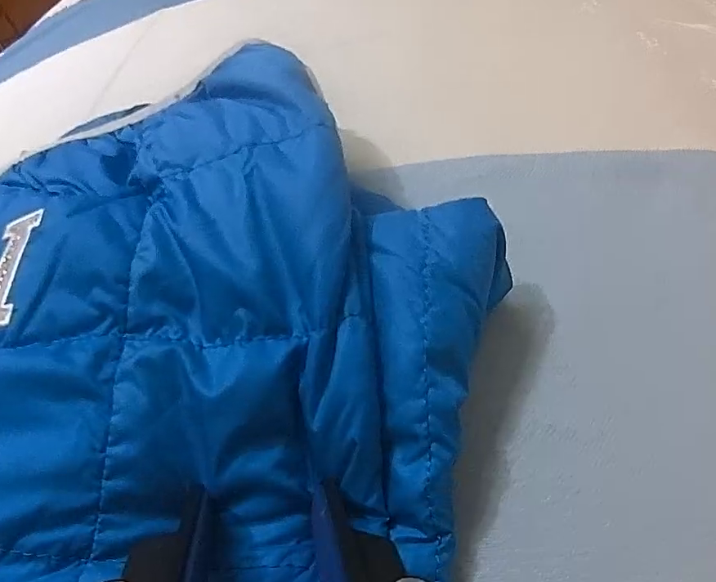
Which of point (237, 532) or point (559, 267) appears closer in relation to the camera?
point (237, 532)

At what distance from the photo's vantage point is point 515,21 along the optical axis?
0.30 meters

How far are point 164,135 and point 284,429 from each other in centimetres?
11.3

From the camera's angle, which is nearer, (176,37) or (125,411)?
(125,411)

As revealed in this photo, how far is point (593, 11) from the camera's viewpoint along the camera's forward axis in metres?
0.31

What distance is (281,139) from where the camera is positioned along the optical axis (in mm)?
154

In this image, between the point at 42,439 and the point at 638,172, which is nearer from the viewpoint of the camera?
the point at 42,439

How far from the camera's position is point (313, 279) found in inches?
4.91

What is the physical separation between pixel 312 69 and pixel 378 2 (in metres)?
0.12

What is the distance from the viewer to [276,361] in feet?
0.38

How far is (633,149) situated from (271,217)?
17.5 cm

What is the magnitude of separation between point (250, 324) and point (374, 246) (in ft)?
0.13

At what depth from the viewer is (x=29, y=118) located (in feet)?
1.19

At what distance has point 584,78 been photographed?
249mm

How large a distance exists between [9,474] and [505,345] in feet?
0.49

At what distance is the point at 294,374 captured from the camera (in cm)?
11.7

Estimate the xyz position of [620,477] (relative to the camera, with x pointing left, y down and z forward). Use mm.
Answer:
(-76, 48, 122)

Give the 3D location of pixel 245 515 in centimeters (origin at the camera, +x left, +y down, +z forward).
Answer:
(2.5, 5.2, 10.8)

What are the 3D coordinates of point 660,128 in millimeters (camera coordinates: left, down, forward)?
(-156, -87, 214)

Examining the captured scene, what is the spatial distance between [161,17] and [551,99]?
39.3 centimetres

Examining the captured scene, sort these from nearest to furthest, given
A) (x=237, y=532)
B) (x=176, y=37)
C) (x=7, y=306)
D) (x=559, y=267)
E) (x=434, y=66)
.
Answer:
1. (x=237, y=532)
2. (x=7, y=306)
3. (x=559, y=267)
4. (x=434, y=66)
5. (x=176, y=37)

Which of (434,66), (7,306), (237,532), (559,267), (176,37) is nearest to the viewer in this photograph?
(237,532)

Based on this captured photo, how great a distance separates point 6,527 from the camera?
9.5 centimetres
